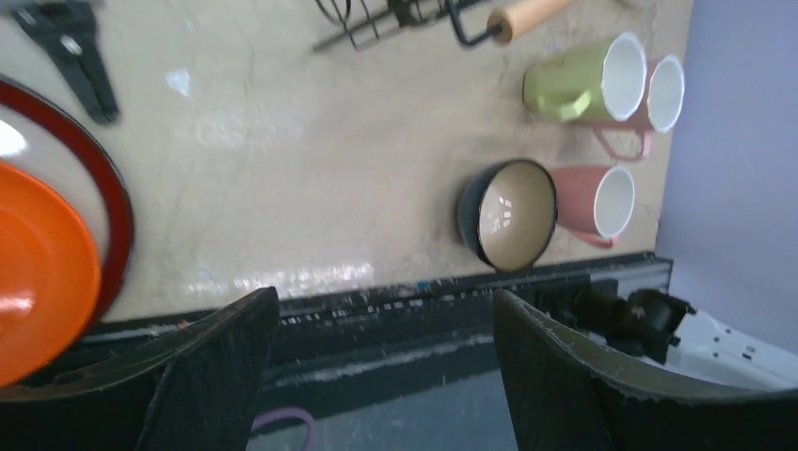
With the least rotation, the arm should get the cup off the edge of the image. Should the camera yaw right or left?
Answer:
Left
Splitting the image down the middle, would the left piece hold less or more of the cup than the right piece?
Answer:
Less
